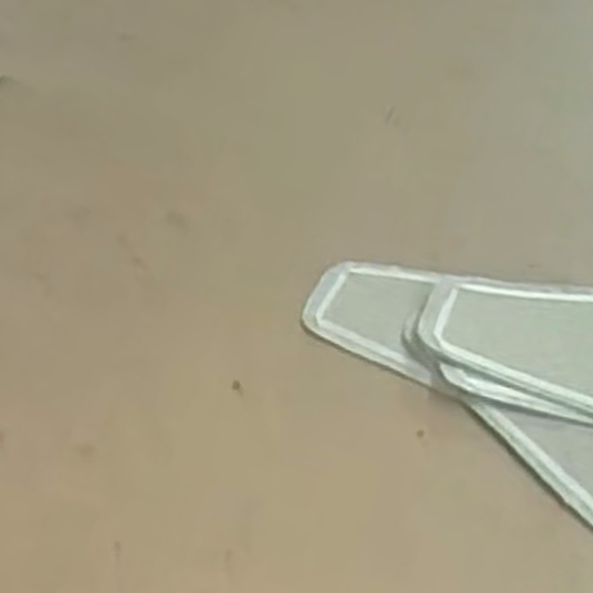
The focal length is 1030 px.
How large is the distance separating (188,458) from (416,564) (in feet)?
0.248

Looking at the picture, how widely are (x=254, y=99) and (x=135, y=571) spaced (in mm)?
200

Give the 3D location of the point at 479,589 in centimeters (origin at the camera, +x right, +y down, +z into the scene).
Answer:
(5.0, 8.0, 27.6)

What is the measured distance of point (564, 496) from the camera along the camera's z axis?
287 millimetres

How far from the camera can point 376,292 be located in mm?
339

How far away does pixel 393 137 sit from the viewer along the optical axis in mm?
378

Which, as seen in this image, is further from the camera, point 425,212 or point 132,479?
point 425,212

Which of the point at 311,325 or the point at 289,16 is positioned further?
the point at 289,16

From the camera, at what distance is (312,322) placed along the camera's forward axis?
1.091ft

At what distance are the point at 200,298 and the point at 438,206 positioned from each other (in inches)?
3.40

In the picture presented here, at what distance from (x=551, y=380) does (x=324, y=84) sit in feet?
0.510

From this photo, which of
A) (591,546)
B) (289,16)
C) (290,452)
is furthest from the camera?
(289,16)

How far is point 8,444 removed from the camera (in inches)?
12.16

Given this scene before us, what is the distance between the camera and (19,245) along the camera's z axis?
35.8 cm

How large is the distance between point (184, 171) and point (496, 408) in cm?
14.9

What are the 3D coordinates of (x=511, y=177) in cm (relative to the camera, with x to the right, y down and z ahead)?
(7.4, -4.0, 36.2)

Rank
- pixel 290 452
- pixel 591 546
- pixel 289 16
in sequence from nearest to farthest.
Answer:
pixel 591 546, pixel 290 452, pixel 289 16

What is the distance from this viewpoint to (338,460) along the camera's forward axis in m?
0.305

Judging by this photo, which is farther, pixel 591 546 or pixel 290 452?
pixel 290 452

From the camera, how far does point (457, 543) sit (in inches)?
11.20

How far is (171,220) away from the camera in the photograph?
14.28 inches

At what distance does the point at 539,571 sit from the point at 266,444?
8.9cm

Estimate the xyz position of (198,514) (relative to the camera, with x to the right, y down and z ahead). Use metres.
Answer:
(-0.029, 0.063, 0.296)
